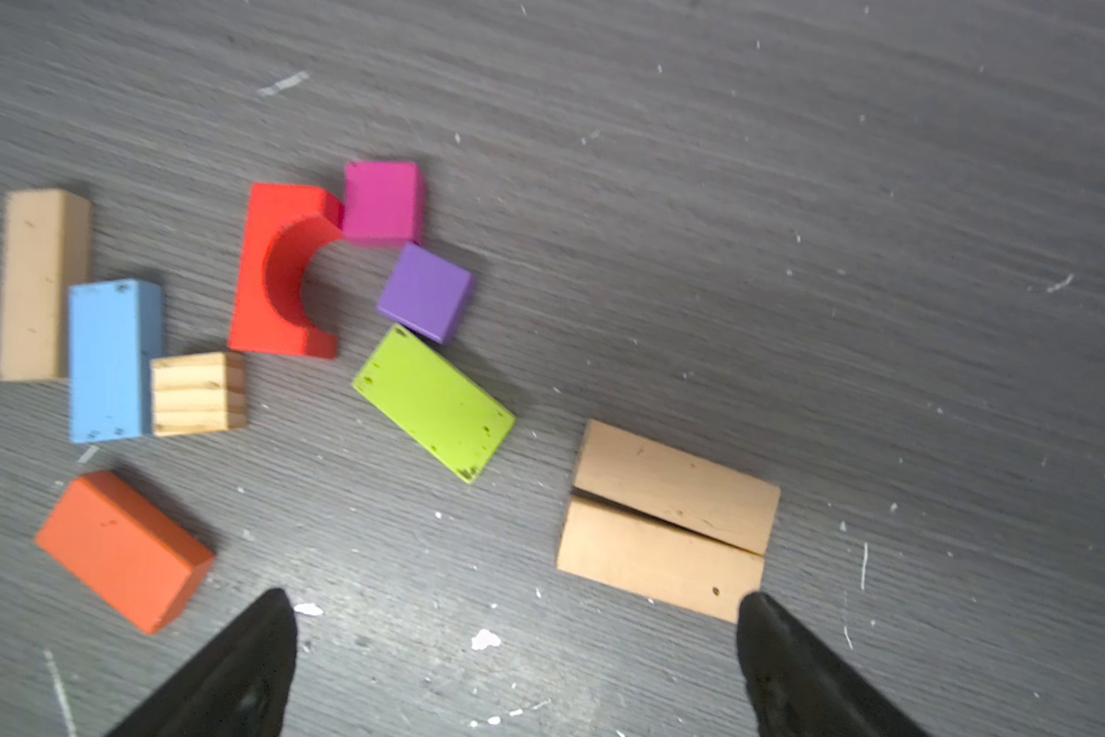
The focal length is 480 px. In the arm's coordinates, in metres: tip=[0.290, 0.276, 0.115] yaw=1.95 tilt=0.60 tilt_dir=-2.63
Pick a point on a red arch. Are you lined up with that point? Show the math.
Red arch: pixel (274, 271)
Going straight down, the gripper lands at: (538, 503)
Offset right in the picture ~ -0.102 m
Offset up in the picture ~ 0.086 m
Picture right, in the arm's axes = (cos(yaw), sin(yaw)) = (cos(1.95), sin(1.95)) = (-0.370, 0.929)
Picture up, in the arm's axes = (-sin(yaw), cos(yaw)) = (-0.929, -0.370)
Move = offset right * picture right + offset up * picture up = -0.102 * (-0.370, 0.929) + 0.086 * (-0.929, -0.370) = (-0.042, -0.127) m
Target = tip + move = (0.290, 0.276) + (-0.042, -0.127) = (0.248, 0.149) m
Distance to move = sqrt((-0.042)**2 + (-0.127)**2) = 0.134 m
Lined up (within 0.02 m)? 0.134 >= 0.02, so no
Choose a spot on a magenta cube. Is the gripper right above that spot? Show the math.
Magenta cube: pixel (381, 203)
Going straight down, the gripper lands at: (538, 503)
Offset right in the picture ~ -0.063 m
Offset up in the picture ~ 0.113 m
Picture right, in the arm's axes = (cos(yaw), sin(yaw)) = (cos(1.95), sin(1.95)) = (-0.370, 0.929)
Picture up, in the arm's axes = (-sin(yaw), cos(yaw)) = (-0.929, -0.370)
Move = offset right * picture right + offset up * picture up = -0.063 * (-0.370, 0.929) + 0.113 * (-0.929, -0.370) = (-0.082, -0.100) m
Target = tip + move = (0.290, 0.276) + (-0.082, -0.100) = (0.208, 0.176) m
Distance to move = sqrt((-0.082)**2 + (-0.100)**2) = 0.129 m
Lined up (within 0.02 m)? 0.129 >= 0.02, so no
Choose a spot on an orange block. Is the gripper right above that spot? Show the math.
Orange block: pixel (122, 550)
Going straight down, the gripper lands at: (538, 503)
Offset right in the picture ~ -0.161 m
Offset up in the picture ~ -0.015 m
Picture right, in the arm's axes = (cos(yaw), sin(yaw)) = (cos(1.95), sin(1.95)) = (-0.370, 0.929)
Picture up, in the arm's axes = (-sin(yaw), cos(yaw)) = (-0.929, -0.370)
Move = offset right * picture right + offset up * picture up = -0.161 * (-0.370, 0.929) + (-0.015) * (-0.929, -0.370) = (0.074, -0.144) m
Target = tip + move = (0.290, 0.276) + (0.074, -0.144) = (0.364, 0.132) m
Distance to move = sqrt(0.074**2 + (-0.144)**2) = 0.162 m
Lined up (within 0.02 m)? 0.162 >= 0.02, so no
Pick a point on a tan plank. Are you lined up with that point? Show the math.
Tan plank: pixel (43, 284)
Going straight down, the gripper lands at: (538, 503)
Offset right in the picture ~ -0.204 m
Offset up in the picture ~ 0.085 m
Picture right, in the arm's axes = (cos(yaw), sin(yaw)) = (cos(1.95), sin(1.95)) = (-0.370, 0.929)
Picture up, in the arm's axes = (-sin(yaw), cos(yaw)) = (-0.929, -0.370)
Move = offset right * picture right + offset up * picture up = -0.204 * (-0.370, 0.929) + 0.085 * (-0.929, -0.370) = (-0.003, -0.221) m
Target = tip + move = (0.290, 0.276) + (-0.003, -0.221) = (0.287, 0.055) m
Distance to move = sqrt((-0.003)**2 + (-0.221)**2) = 0.221 m
Lined up (within 0.02 m)? 0.221 >= 0.02, so no
